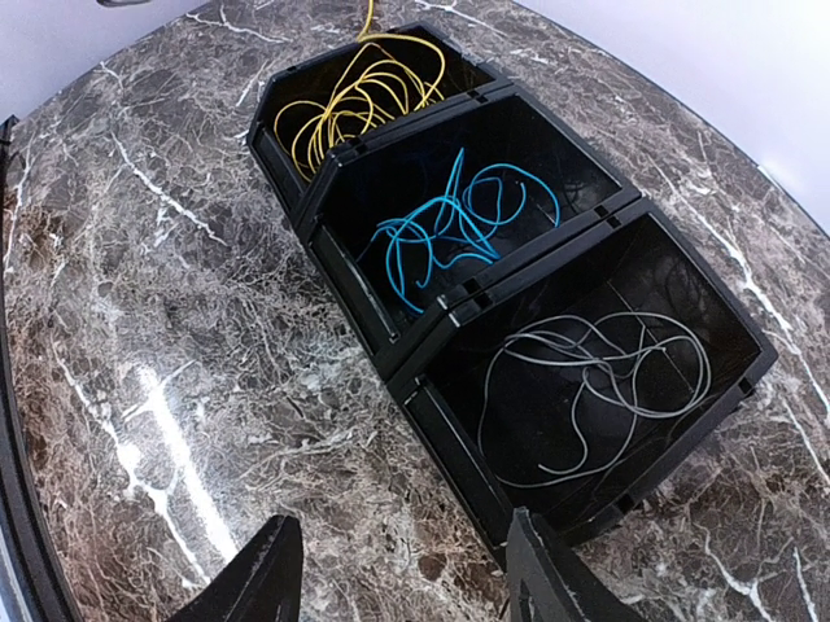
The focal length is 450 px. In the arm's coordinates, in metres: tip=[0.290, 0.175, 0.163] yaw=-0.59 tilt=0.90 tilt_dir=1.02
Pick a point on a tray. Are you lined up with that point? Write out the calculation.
Tray: pixel (371, 324)
Spot straight below the gripper: (419, 524)
Offset right in the image ≈ -0.025 m
Offset up in the image ≈ 0.107 m
Image right, in the arm's axes = (cos(yaw), sin(yaw)) = (cos(-0.59), sin(-0.59)) = (0.831, -0.556)
Image up, in the arm's axes = (-sin(yaw), cos(yaw)) = (0.556, 0.831)
Move = offset right × image right + offset up × image up = -0.025 × (0.831, -0.556) + 0.107 × (0.556, 0.831) = (0.039, 0.103) m
Goal = tip + move = (0.290, 0.175) + (0.039, 0.103) = (0.329, 0.278) m
Distance to move = √(0.039² + 0.103²) = 0.110 m
Lined up (within 0.02 m)? 0.110 ≥ 0.02, so no
